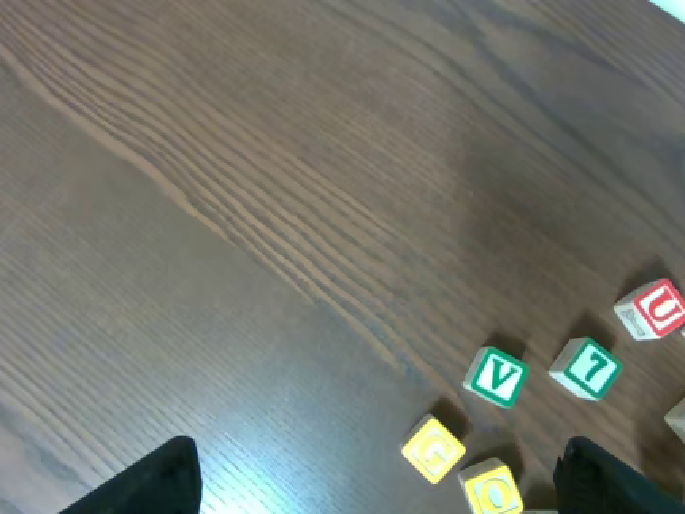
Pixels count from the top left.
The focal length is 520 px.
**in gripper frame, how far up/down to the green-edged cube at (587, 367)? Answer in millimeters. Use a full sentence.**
For the arm to point straight at the green-edged cube at (587, 367), its up/down shift in gripper coordinates is 120mm down.

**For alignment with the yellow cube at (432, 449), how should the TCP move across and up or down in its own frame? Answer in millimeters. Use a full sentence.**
The sideways and vertical offset from the gripper's axis to the yellow cube at (432, 449) is 36mm right and 162mm down.

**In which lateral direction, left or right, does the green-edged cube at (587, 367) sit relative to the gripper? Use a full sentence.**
Relative to the end effector, the green-edged cube at (587, 367) falls on the right.

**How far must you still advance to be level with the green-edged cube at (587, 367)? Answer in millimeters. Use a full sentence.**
Measured along the approach axis, the fingertips are short of the green-edged cube at (587, 367) by 204mm.

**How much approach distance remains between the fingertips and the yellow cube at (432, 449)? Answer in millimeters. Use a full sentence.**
The axial distance from the jaws to the yellow cube at (432, 449) is 175mm.

